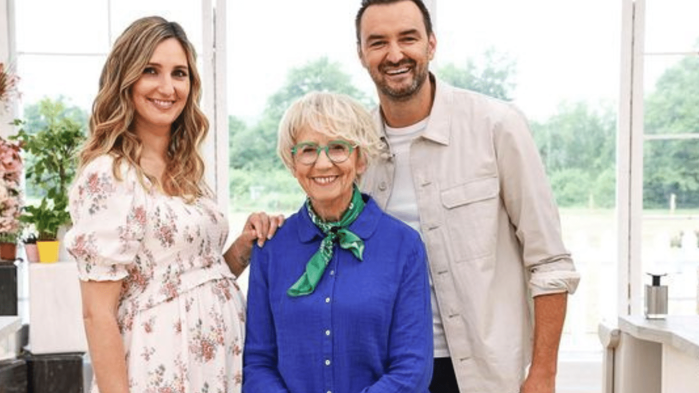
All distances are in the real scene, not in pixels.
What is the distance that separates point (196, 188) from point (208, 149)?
2.78 meters

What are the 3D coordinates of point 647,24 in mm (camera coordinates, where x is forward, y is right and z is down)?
(4811, 1645, -953)

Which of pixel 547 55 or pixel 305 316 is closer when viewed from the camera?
pixel 305 316

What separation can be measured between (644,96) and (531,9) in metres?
0.79

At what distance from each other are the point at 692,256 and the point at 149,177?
394cm

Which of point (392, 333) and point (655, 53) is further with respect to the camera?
point (655, 53)

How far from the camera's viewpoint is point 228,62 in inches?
191

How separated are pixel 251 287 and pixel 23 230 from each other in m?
2.92

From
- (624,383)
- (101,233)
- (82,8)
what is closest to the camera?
(101,233)

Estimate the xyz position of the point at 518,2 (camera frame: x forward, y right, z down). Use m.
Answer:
(4.81, 0.94, -1.08)

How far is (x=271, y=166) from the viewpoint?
5015 millimetres

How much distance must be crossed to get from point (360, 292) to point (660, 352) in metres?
1.67

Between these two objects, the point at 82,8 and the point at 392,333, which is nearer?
the point at 392,333

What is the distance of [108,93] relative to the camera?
1.90m

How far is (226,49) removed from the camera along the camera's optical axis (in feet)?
15.7

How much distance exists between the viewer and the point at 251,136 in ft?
16.2

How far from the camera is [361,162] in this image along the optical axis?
192 centimetres

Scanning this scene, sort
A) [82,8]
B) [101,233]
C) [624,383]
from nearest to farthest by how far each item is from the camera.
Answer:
[101,233]
[624,383]
[82,8]

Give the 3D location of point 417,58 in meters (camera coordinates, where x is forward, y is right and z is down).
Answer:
(2.06, 0.16, -0.33)

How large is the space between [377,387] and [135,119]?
0.81 meters

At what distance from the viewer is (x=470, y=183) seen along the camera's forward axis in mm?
2088

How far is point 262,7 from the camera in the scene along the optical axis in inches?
190

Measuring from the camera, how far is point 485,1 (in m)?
4.79
